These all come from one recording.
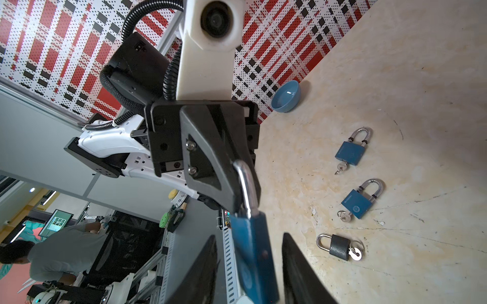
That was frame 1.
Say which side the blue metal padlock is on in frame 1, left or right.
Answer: right
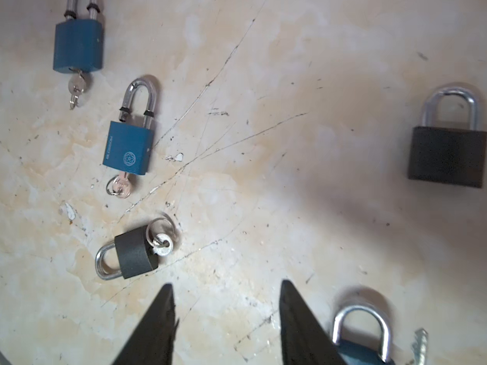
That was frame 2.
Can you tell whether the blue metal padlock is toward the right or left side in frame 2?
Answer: left
